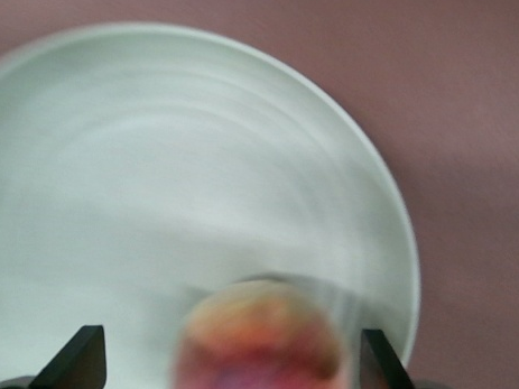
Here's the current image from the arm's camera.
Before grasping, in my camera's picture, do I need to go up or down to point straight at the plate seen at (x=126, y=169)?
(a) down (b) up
b
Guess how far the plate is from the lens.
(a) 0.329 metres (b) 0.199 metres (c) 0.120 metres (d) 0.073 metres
b
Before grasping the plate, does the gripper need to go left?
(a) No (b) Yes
b
